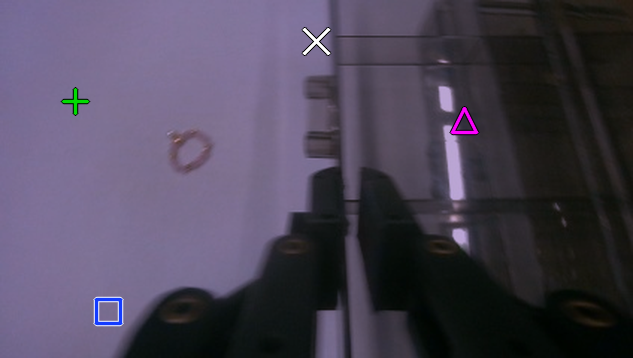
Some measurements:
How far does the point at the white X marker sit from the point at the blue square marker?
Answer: 0.219 m
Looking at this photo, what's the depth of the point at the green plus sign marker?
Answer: 0.215 m
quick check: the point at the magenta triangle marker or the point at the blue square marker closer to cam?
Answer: the point at the blue square marker
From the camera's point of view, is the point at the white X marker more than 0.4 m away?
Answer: no
